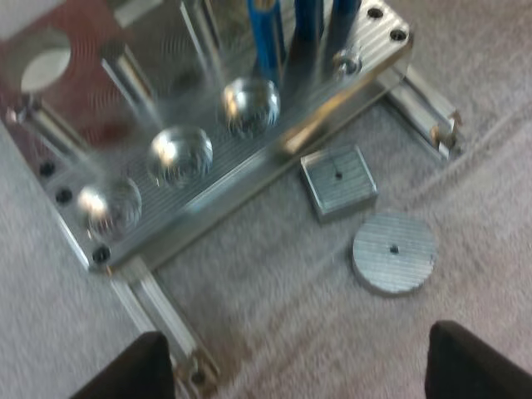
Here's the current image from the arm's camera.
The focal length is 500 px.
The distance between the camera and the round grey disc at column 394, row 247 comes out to 12.1 in.
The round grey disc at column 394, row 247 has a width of 1.9 in.
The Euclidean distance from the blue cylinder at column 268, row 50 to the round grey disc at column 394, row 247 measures 5.5 in.
